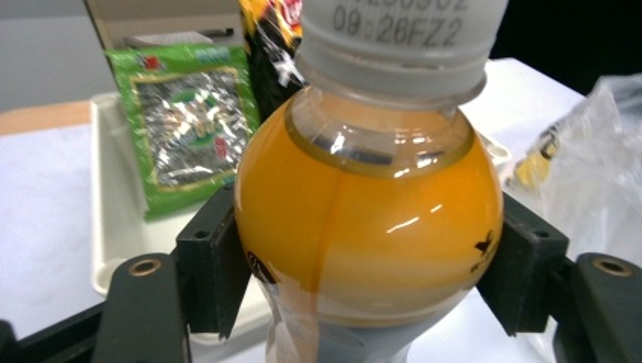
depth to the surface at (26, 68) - 1118mm
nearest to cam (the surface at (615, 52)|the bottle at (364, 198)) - the bottle at (364, 198)
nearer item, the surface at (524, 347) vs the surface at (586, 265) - the surface at (586, 265)
